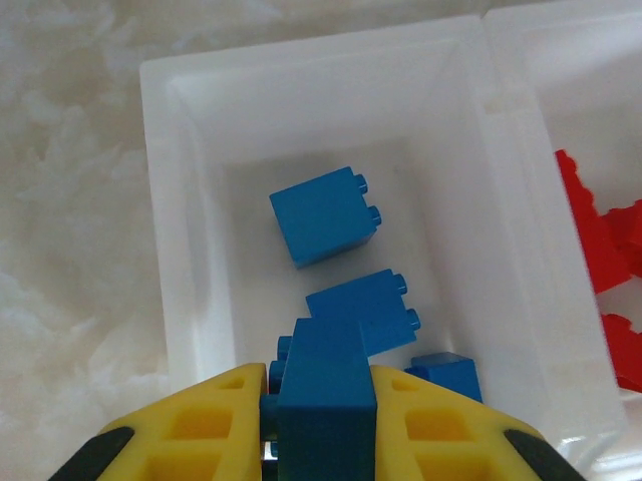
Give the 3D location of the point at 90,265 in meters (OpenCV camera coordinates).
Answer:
(-0.114, 0.011, 0.201)

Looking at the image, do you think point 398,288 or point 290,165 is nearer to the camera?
point 398,288

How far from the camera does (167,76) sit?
0.132 meters

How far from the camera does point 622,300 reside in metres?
0.197

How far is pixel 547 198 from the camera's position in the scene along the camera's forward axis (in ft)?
0.412

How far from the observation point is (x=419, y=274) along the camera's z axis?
19.8 centimetres

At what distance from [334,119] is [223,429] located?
141 mm

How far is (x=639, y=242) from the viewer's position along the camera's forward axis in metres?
0.170

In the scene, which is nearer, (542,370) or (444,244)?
(542,370)

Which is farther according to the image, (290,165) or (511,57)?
(290,165)

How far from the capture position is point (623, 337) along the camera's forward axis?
0.163 meters

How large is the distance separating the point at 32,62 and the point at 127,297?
0.145 metres

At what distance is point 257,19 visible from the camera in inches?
8.84

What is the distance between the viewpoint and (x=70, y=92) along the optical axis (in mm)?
216

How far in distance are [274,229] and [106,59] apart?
138 mm

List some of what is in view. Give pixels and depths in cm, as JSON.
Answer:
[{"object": "blue lego", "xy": [323, 352], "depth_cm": 9.1}]

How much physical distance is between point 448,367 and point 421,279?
0.050 meters

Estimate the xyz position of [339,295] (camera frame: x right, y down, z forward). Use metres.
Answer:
(0.010, 0.021, 0.165)
